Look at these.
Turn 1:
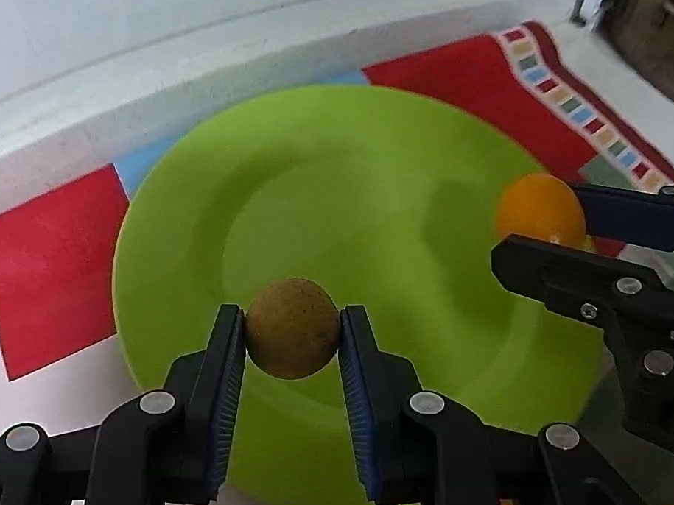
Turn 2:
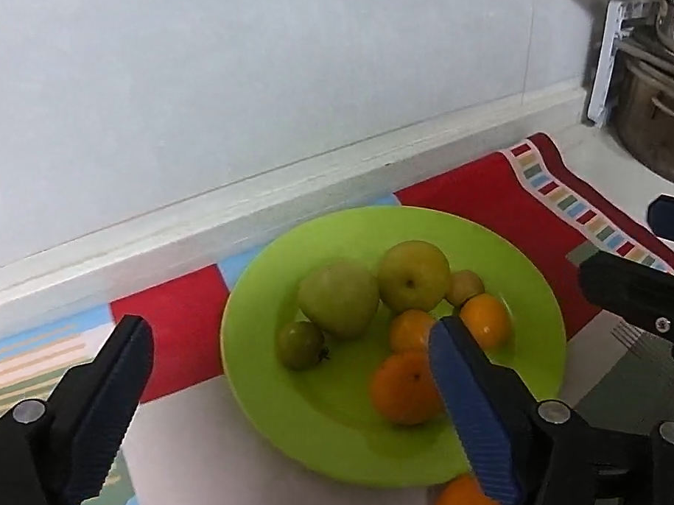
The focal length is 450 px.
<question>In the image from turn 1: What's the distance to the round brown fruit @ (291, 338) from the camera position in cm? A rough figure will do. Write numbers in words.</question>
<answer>Eleven centimetres.</answer>
